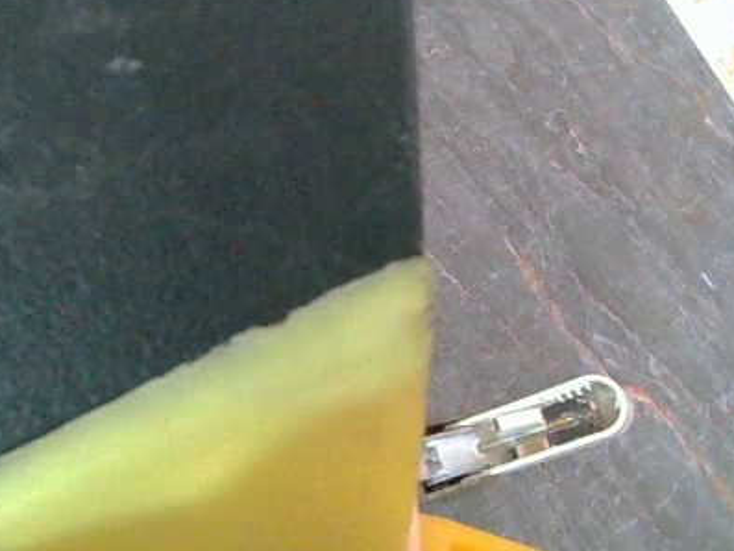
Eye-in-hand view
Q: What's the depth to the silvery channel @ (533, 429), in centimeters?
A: approx. 27.4 cm
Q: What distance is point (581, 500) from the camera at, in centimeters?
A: approx. 32.2 cm
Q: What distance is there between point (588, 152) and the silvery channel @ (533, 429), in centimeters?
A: approx. 24.4 cm
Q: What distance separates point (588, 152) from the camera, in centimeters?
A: approx. 46.5 cm
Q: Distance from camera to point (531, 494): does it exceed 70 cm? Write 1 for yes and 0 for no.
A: 0
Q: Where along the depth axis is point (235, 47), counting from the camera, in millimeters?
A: approx. 44 mm
